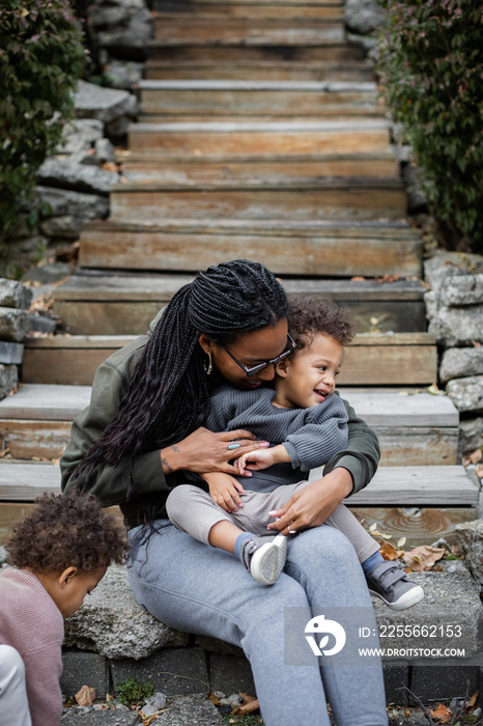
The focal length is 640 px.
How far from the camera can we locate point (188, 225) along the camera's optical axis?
415 cm

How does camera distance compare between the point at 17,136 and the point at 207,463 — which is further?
the point at 17,136

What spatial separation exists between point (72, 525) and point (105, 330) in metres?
2.04

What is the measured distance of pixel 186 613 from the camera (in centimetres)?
191

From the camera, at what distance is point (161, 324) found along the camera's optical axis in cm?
219

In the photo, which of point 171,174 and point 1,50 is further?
point 171,174

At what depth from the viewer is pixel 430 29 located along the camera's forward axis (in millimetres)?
3449

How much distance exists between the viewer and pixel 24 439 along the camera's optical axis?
10.2 feet

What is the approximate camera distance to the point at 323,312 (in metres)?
2.28

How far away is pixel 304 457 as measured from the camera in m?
2.06

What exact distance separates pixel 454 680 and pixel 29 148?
11.6 feet

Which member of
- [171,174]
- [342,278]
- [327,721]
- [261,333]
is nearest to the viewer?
[327,721]

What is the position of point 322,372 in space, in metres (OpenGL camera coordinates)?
(0.28, -0.03, -2.26)

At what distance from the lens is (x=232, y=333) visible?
203 cm

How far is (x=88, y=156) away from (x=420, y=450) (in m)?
3.39

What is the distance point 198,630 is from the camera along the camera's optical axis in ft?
6.37

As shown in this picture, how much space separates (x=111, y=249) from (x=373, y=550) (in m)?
2.77

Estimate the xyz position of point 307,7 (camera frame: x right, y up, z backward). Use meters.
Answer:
(0.71, 3.84, -6.98)

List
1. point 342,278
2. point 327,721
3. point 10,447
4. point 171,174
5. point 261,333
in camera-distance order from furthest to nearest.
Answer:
1. point 171,174
2. point 342,278
3. point 10,447
4. point 261,333
5. point 327,721

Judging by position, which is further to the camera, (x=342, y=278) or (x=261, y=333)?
(x=342, y=278)

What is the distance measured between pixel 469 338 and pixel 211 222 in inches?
76.6

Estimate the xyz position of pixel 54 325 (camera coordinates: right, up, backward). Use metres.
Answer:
(-1.08, 0.22, -3.71)

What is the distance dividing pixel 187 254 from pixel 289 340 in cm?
210
